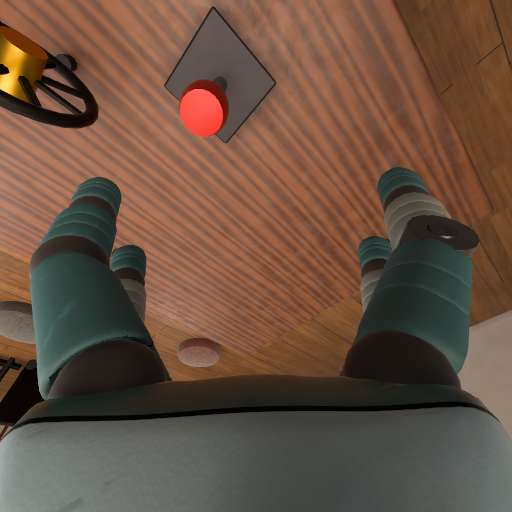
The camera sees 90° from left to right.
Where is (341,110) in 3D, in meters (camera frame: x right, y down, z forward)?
(0.243, -0.414, 0.721)

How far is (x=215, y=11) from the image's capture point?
54.1cm

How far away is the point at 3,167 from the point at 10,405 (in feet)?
10.729

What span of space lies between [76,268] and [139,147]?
839 mm

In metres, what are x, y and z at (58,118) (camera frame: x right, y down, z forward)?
(-0.369, -0.257, 0.474)

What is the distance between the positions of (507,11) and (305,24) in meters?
1.344

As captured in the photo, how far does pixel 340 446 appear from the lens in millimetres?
29

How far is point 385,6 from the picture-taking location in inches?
23.13

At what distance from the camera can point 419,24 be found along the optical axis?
3.947ft

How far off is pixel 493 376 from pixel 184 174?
339.9 cm

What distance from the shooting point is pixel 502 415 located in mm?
2324

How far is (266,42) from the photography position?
2.038 feet

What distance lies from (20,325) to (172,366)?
159.5 cm

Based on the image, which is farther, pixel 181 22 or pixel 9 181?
pixel 9 181

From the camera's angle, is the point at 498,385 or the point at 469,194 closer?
the point at 469,194

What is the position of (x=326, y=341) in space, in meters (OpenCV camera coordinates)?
(0.817, 0.991, 2.938)

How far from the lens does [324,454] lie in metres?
0.028

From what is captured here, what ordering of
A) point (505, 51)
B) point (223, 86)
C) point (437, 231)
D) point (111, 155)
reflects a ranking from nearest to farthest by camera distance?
point (437, 231)
point (223, 86)
point (111, 155)
point (505, 51)

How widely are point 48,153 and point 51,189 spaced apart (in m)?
0.126

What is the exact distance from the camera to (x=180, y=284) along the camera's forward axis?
3.762ft

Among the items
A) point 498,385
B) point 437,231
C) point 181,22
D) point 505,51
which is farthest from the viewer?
point 498,385

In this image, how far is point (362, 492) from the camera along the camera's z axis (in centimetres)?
2.6

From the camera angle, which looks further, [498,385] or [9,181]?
[498,385]
